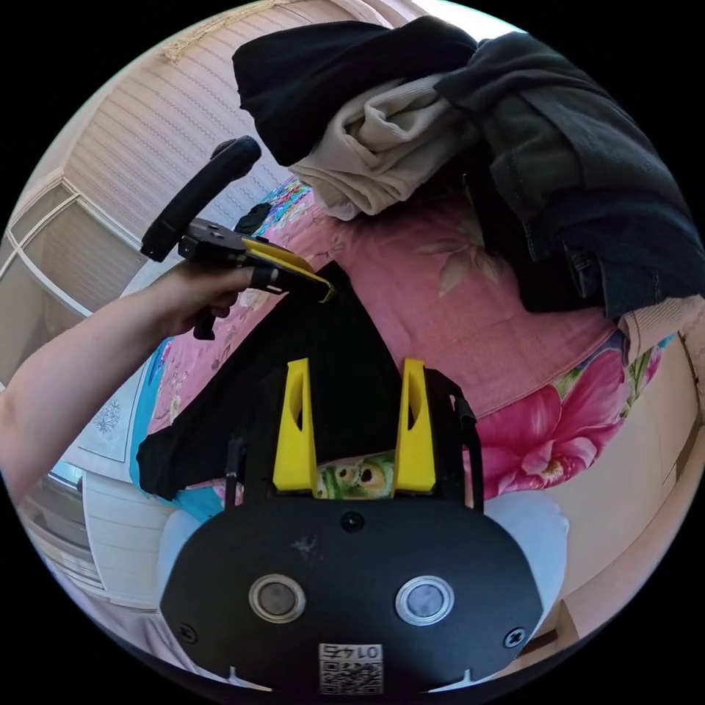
Along the viewing direction, how far away is the surface at (203, 430) in inches? A rough figure will do. Don't use digits.
Thirteen inches.

Find the real distance, not the image one, between the surface at (518, 319) and the surface at (346, 403). Use inches. A rough figure will do. Don't use digits.
Seven inches.

From the camera, how far is the surface at (502, 316) in inches? A rough figure will do. Don't use digits.
Six inches.

Quick one: depth of the surface at (248, 224) in inches? A rough figure will do. Don't use digits.
Thirty-five inches.

